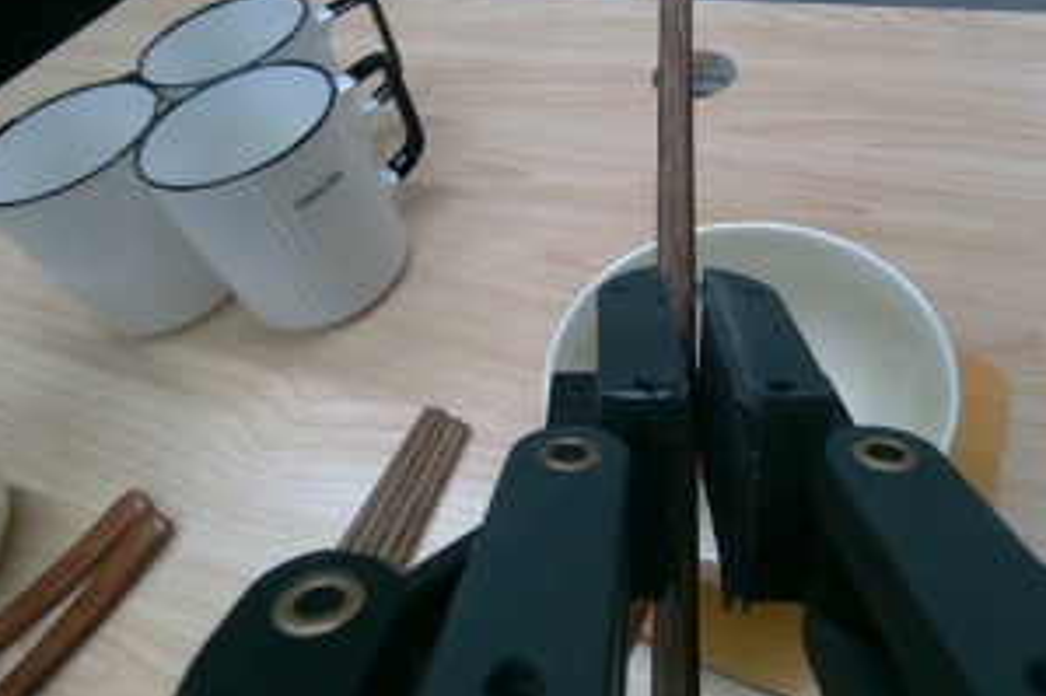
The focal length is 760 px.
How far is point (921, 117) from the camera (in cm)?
39.0
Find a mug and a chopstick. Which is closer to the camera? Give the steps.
Mug: at (82, 124), depth ≈ 36.7 cm
Chopstick: at (390, 519), depth ≈ 28.5 cm
Comparison: 28.5 < 36.7
Answer: chopstick
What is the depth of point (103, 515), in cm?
30.5
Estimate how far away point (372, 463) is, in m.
0.306
